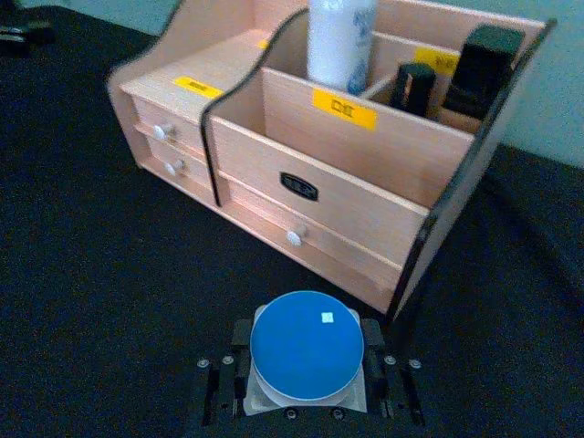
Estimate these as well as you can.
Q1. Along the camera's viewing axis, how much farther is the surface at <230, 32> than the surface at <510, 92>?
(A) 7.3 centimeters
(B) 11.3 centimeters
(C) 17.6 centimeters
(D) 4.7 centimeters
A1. (C) 17.6 centimeters

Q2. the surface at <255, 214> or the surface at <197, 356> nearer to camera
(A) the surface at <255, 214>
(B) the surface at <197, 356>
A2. (B) the surface at <197, 356>

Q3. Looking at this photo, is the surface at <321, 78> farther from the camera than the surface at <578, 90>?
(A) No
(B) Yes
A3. (A) No

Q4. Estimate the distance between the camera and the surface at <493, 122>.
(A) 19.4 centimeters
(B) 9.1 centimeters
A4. (A) 19.4 centimeters

